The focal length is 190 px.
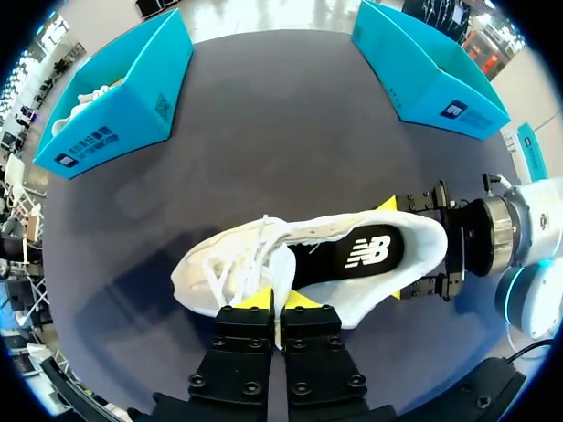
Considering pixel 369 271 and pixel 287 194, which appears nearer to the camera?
pixel 369 271

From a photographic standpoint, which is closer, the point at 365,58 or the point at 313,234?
the point at 313,234

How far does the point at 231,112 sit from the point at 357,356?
42.6cm

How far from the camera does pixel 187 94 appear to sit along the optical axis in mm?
286

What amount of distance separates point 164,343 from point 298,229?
286 millimetres

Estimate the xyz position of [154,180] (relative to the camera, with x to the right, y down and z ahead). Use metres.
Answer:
(-0.201, -0.049, 0.255)

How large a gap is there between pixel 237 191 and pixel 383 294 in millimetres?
211

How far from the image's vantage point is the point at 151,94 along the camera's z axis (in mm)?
193

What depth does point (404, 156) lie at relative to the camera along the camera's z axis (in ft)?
0.87

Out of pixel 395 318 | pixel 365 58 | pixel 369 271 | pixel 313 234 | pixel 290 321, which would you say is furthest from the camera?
pixel 365 58

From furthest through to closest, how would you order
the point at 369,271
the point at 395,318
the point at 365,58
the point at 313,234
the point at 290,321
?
1. the point at 365,58
2. the point at 395,318
3. the point at 369,271
4. the point at 313,234
5. the point at 290,321

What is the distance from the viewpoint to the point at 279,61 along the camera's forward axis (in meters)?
0.30

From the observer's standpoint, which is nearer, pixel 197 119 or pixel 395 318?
pixel 395 318

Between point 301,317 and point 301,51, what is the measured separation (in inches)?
18.04

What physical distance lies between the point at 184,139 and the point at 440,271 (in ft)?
1.56

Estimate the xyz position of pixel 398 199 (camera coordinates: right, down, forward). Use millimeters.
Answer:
(129, -13, 187)

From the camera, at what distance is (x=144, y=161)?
0.26 metres

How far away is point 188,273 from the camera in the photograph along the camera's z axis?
6.44 inches

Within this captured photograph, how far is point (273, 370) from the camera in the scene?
20.5 centimetres

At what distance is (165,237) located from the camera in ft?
0.79

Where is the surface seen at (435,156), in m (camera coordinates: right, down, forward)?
(0.291, -0.104, 0.269)

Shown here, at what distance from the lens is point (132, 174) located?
25.7 cm

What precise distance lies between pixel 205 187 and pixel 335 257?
7.56 inches
